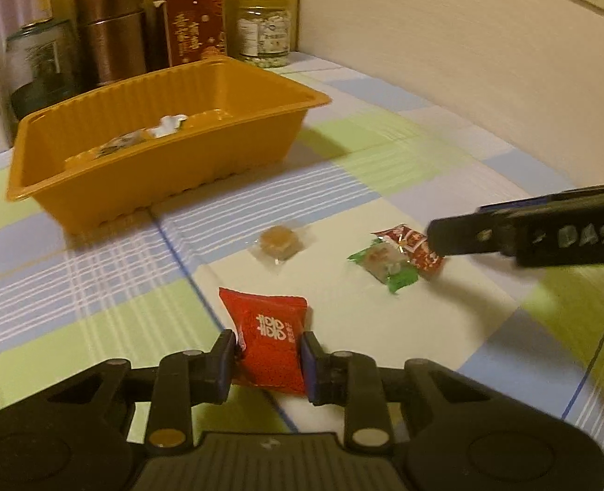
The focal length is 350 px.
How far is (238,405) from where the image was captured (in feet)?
0.517

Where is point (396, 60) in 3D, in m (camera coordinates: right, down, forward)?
(0.172, -0.325, 0.541)

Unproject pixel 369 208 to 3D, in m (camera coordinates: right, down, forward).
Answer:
(0.056, -0.030, 0.283)

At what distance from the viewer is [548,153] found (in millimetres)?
391

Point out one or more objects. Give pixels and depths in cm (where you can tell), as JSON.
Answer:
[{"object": "dark green tin", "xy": [41, 66], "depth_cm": 33.6}, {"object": "glass jar", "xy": [265, 31]}, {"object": "red snack packet", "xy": [265, 313], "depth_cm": 15.4}, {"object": "red box", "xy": [195, 24], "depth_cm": 46.3}, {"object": "brown candy", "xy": [279, 241], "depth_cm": 23.3}, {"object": "wall", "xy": [465, 76], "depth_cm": 45.1}]

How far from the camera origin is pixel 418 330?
0.197 metres

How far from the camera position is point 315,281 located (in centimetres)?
22.2

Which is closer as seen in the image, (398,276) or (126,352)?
(126,352)

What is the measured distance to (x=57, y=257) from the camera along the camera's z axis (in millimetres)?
217

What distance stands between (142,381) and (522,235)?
5.56 inches

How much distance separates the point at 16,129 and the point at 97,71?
0.160 m

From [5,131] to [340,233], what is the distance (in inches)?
18.49

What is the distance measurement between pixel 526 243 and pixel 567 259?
19mm

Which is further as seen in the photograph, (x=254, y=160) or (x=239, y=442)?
(x=254, y=160)

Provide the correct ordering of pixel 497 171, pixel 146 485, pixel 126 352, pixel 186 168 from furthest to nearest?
pixel 497 171, pixel 186 168, pixel 126 352, pixel 146 485

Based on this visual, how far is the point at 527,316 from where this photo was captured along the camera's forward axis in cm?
20.8

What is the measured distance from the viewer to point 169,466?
0.162 ft

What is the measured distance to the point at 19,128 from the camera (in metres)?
0.260
